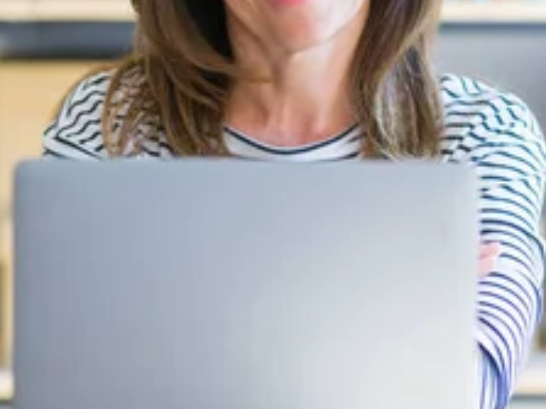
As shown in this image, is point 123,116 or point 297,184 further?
point 123,116

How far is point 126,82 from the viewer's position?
2.22m

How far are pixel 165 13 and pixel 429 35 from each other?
0.26 meters

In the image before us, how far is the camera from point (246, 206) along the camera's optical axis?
148cm

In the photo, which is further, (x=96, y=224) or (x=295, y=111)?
(x=295, y=111)

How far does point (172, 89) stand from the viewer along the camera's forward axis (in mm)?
2189

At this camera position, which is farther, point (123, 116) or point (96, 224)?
point (123, 116)

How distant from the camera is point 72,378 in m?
1.50

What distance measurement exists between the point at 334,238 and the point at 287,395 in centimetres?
11

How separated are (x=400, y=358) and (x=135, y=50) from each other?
0.80m

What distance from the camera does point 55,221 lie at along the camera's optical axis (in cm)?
149

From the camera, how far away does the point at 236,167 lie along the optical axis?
1.48 meters

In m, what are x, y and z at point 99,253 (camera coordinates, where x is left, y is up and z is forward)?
(0.11, -0.03, 1.48)

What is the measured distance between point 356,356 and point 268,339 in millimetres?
59

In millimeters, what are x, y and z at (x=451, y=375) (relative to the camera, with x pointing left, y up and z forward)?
(-118, -113, 1501)

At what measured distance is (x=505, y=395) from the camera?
1.85 m

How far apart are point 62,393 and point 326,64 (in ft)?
2.45

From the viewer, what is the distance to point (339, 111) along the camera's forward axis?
2190mm

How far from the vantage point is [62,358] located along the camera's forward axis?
150 cm

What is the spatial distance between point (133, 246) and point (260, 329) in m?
0.10

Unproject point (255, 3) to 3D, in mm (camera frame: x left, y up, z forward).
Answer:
(16, 185, 2091)
